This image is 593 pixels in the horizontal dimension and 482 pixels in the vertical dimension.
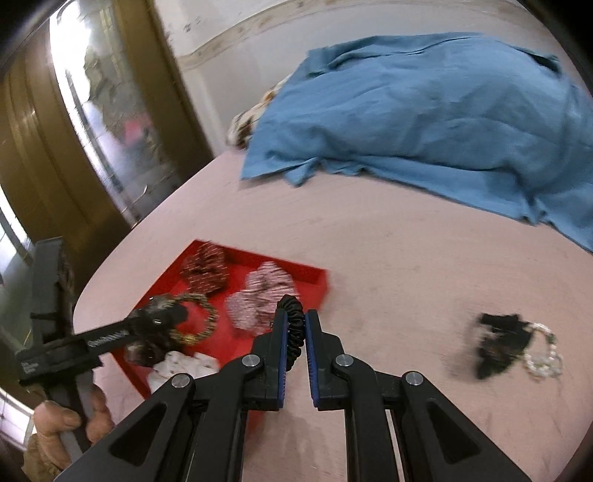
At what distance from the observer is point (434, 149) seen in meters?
0.347

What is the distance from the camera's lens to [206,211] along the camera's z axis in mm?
501

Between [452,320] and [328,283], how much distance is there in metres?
0.157

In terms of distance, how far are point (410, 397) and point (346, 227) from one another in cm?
31.1

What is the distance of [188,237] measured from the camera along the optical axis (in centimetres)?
44.2

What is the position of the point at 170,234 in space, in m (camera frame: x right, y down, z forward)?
(-0.283, -0.050, 0.472)

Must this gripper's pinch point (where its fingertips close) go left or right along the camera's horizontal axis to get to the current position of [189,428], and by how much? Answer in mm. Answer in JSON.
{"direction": "left", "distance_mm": 36}

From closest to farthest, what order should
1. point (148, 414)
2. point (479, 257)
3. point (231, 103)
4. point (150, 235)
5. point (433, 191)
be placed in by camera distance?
point (148, 414), point (479, 257), point (433, 191), point (150, 235), point (231, 103)

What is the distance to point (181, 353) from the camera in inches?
8.93

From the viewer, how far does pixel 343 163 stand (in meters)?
0.497

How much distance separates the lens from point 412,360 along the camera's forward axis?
188 mm

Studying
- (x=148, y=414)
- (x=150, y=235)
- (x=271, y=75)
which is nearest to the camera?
(x=148, y=414)

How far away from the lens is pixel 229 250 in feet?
1.060

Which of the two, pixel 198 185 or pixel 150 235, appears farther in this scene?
pixel 198 185

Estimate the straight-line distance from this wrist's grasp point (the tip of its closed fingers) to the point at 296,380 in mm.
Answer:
116

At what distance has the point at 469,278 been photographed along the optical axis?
0.749 ft

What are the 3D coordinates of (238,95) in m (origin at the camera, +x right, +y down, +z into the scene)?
(-0.255, -0.756, 0.856)

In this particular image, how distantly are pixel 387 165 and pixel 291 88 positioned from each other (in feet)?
1.345

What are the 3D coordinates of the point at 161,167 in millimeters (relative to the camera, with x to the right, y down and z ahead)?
(-634, -429, 904)

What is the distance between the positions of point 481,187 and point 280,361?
18.59 inches

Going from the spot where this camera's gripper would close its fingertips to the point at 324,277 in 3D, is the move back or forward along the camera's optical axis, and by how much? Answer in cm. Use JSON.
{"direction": "forward", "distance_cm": 12.1}

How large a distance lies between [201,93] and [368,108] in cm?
98.3

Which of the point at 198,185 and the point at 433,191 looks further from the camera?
the point at 198,185

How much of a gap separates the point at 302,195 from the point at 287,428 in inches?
15.57

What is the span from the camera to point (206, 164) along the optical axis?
3.625 feet

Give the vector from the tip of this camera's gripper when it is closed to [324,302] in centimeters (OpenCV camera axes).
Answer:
(3.7, 1.9, 13.6)

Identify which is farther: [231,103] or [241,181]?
[231,103]
